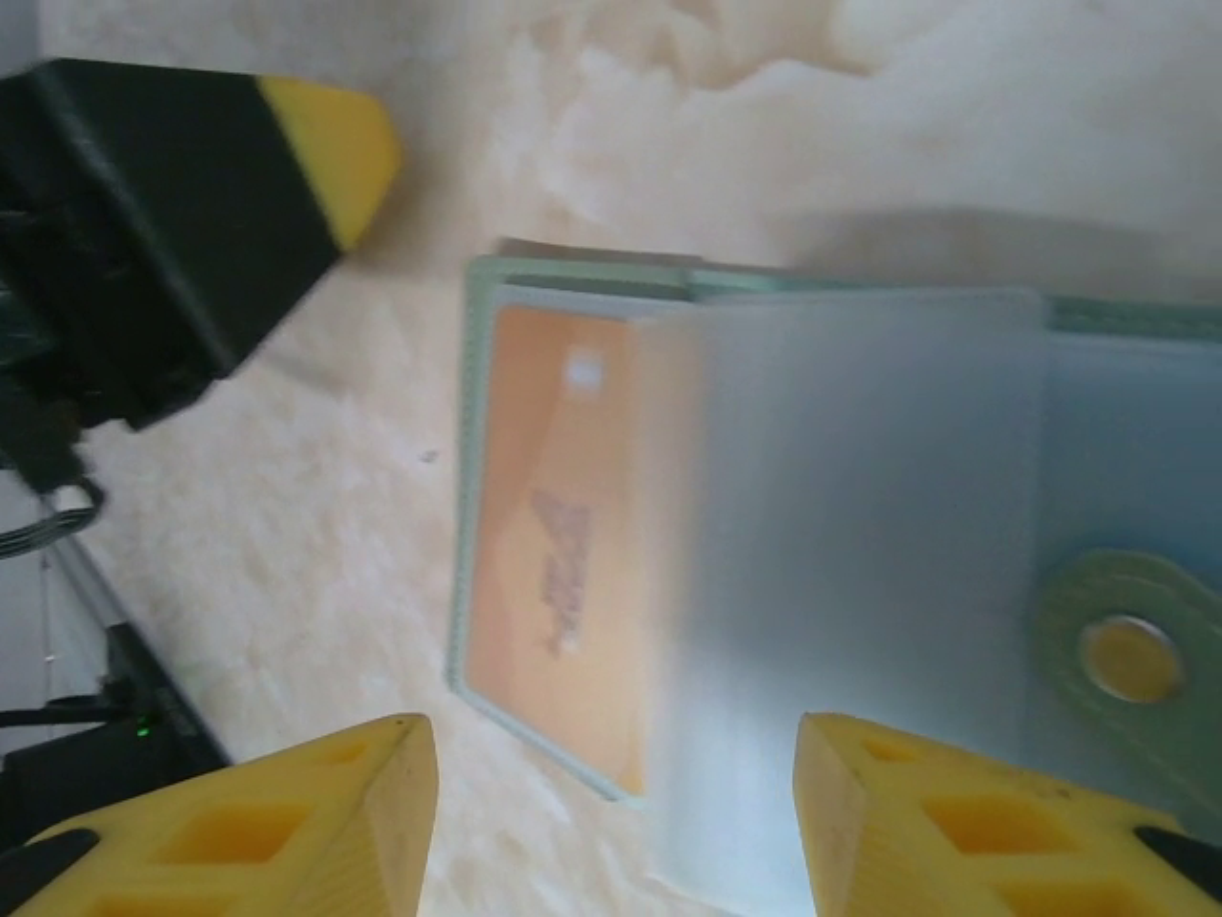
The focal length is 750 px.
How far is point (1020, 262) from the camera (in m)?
0.097
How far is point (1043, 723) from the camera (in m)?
0.096
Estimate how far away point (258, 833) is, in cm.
7.1
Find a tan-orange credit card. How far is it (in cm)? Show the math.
Location: (554, 629)
Edges: (553, 742), (560, 313)
Apparent span = sqrt((560 - 553)^2 + (742 - 313)^2) = 429 px
Physical span ≈ 9.5 cm
Distance = focal length * physical span / apparent span = 750 * 9.5 / 429 = 16.6 cm
